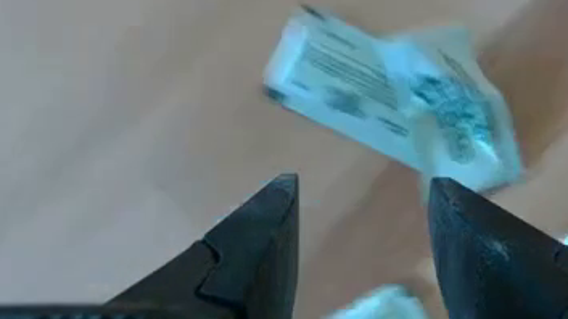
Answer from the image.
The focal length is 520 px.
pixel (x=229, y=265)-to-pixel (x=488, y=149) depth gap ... 11.0 cm
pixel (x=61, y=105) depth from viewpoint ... 18.7 cm
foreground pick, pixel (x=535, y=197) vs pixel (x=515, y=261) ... pixel (x=515, y=261)
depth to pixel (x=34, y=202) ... 19.2 cm
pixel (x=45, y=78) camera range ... 18.6 cm
